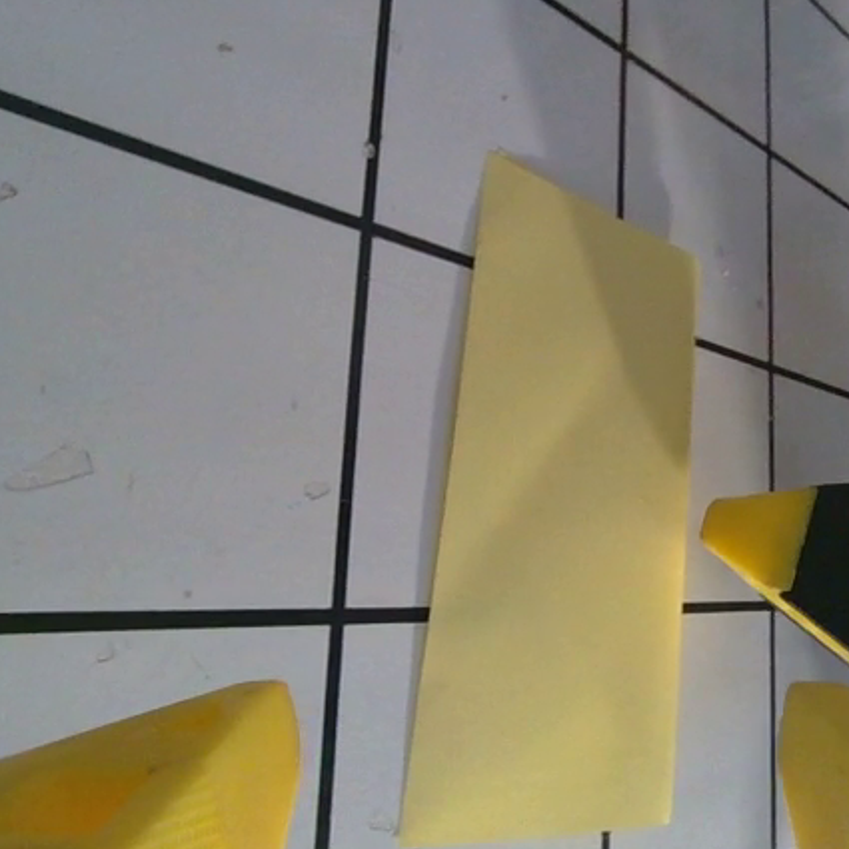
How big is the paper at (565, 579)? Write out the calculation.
Actual size ≈ 19.9 cm
Edges: (533, 835), (612, 217)
Size in the image = √((612 − 533)² + (835 − 217)²) = 623 px
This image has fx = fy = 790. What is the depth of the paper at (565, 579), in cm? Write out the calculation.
Depth = focal length × actual size ÷ size in the image = 790 × 19.9 ÷ 623 = 25.2 cm
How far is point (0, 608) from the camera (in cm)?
14.6
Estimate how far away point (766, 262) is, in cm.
34.4
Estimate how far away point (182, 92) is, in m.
0.177
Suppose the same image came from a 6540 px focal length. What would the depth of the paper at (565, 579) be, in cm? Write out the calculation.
Depth = focal length × actual size ÷ size in the image = 6540 × 19.9 ÷ 623 = 208.9 cm
